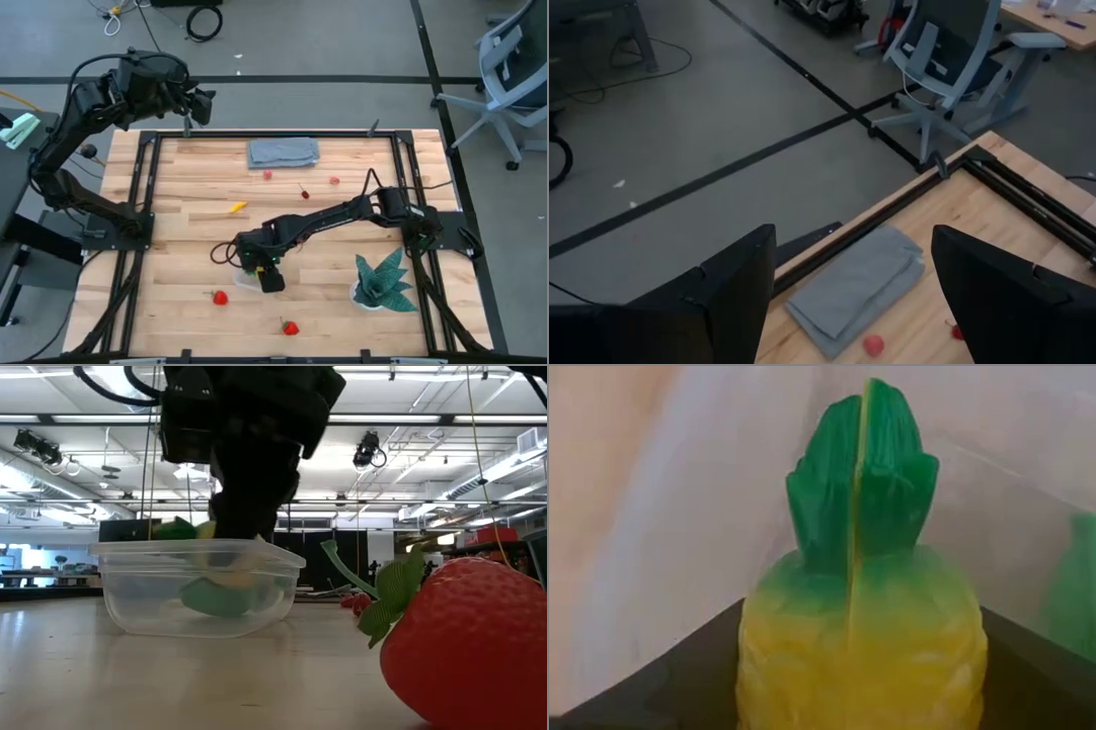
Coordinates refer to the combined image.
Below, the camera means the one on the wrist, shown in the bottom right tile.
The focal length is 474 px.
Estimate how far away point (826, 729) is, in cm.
6.9
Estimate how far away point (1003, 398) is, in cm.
13.4
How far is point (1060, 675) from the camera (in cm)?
6.8
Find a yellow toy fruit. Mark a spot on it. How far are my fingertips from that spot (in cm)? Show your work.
Where the fingertips would meet: pixel (858, 612), depth: about 10.9 cm
Yellow toy fruit: pixel (861, 661), depth: about 6.9 cm
Ahead = object depth - fingertip depth = 6.9 - 10.9 = -4.0 cm
Right of the fingertips: about -0.3 cm
Down from the fingertips: about 0.0 cm
Total distance = sqrt(ahead^2 + right^2 + down^2) = sqrt((-4.0)^2 + (-0.3)^2 + 0.0^2) = 4.0 cm
